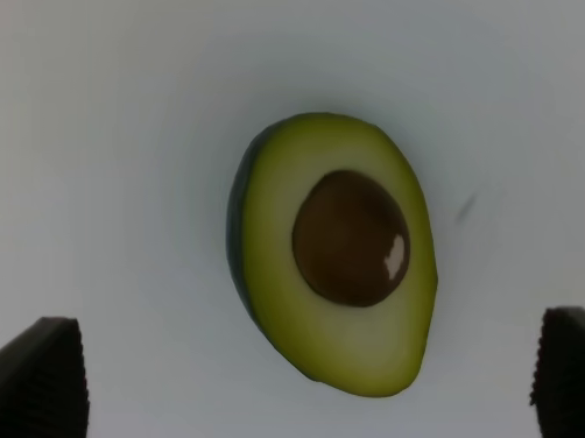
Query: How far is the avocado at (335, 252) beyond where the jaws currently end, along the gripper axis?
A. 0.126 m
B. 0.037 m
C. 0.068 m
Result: C
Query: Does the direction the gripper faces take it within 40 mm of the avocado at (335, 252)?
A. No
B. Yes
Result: B
